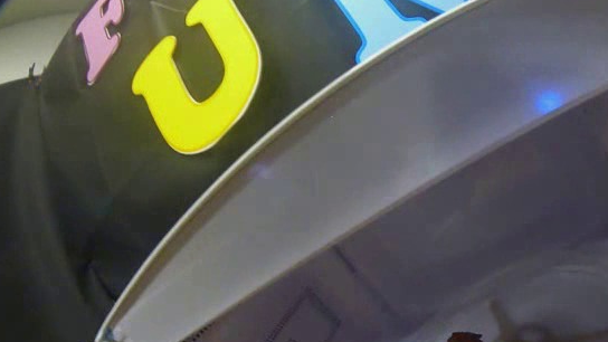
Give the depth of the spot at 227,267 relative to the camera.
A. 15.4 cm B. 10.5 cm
B. 10.5 cm
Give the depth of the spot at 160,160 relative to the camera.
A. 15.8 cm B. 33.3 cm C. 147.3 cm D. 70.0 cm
D. 70.0 cm
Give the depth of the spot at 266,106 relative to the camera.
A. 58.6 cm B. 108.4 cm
A. 58.6 cm
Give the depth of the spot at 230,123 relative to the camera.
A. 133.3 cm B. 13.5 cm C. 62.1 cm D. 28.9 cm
C. 62.1 cm
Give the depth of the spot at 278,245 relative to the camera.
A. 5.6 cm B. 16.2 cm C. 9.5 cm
C. 9.5 cm
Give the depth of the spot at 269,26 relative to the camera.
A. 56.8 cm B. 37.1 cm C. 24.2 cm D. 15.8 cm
A. 56.8 cm
